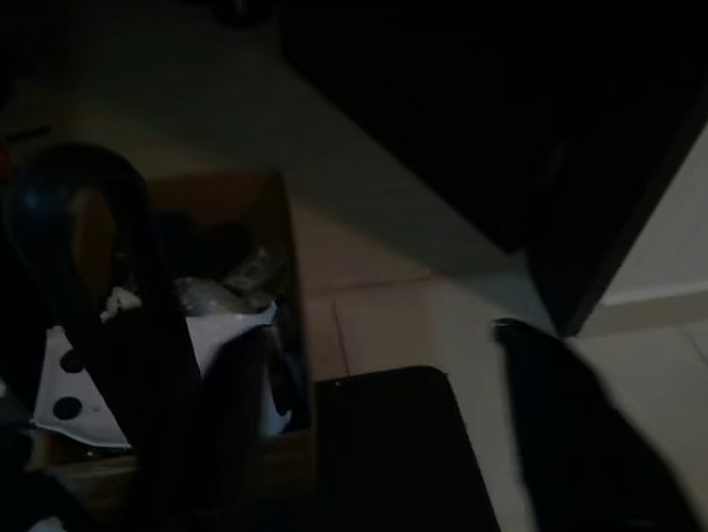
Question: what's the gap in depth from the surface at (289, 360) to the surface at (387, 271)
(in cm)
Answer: by 26.1 cm

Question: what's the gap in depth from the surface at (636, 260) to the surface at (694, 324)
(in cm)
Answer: by 14.1 cm

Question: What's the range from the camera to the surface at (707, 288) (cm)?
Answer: It's about 91.0 cm away.

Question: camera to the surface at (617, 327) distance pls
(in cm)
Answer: 93.8 cm.

